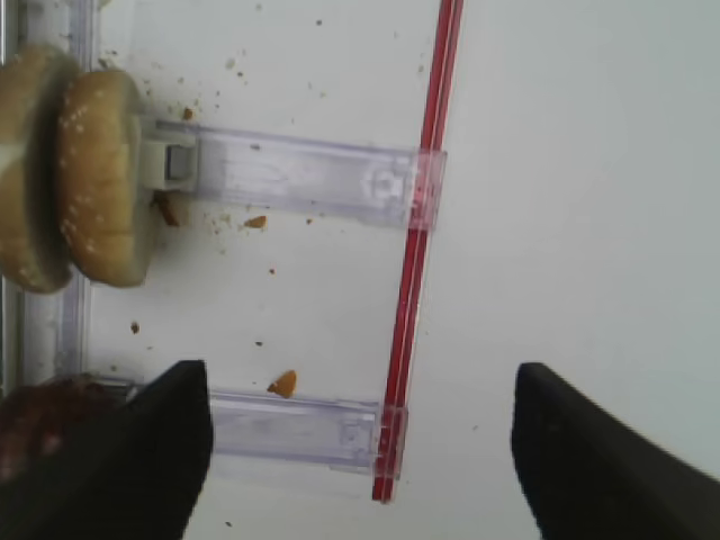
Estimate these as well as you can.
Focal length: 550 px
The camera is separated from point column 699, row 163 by 26.5 cm.
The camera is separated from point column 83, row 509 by 7.0 cm.
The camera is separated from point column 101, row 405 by 24.3 cm.
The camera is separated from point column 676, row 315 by 27.9 cm.
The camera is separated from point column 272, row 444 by 28.6 cm.
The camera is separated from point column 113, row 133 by 18.2 cm.
